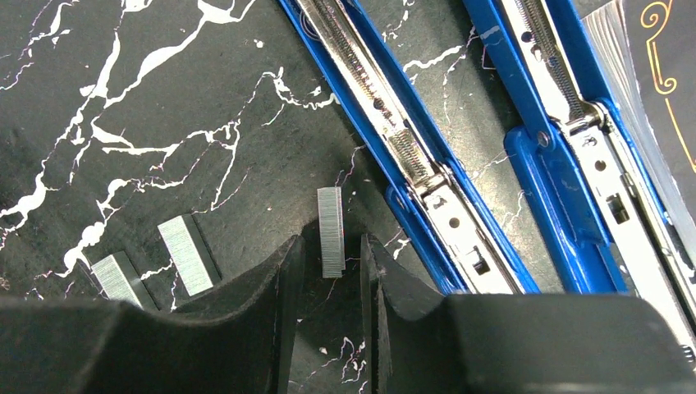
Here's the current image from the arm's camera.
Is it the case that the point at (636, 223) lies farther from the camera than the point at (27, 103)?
no

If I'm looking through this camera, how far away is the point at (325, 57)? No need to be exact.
13 centimetres

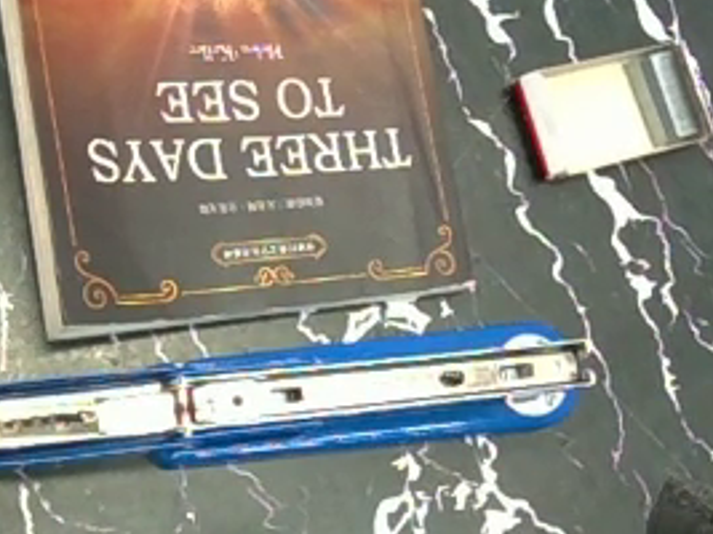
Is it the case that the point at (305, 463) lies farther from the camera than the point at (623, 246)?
no

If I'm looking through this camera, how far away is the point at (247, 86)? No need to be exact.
38 centimetres

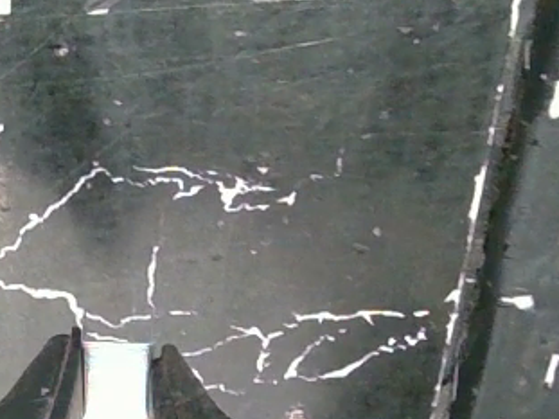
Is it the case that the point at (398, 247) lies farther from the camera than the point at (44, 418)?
yes

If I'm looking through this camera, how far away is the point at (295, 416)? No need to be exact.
21 centimetres

